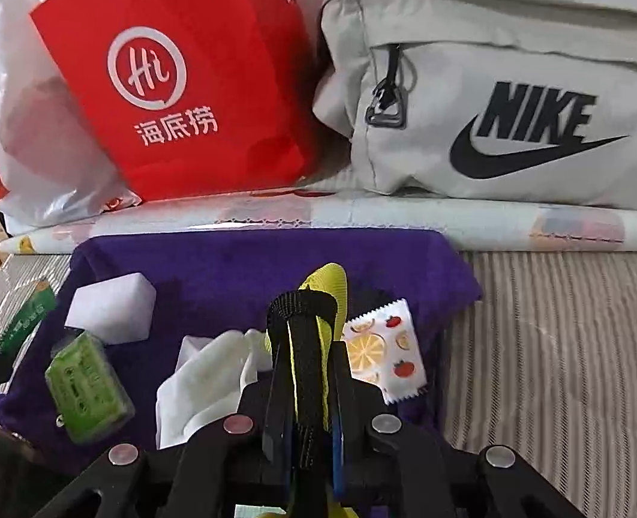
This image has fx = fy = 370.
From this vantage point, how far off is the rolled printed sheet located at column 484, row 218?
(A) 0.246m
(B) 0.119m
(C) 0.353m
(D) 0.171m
A
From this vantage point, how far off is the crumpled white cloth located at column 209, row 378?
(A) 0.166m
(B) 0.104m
A
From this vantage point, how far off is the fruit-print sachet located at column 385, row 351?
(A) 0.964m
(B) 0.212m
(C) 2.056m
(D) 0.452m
B
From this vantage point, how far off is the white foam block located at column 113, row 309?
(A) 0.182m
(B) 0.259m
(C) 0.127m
B
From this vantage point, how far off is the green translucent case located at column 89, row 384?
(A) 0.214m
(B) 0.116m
A
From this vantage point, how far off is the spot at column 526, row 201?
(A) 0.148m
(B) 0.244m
B
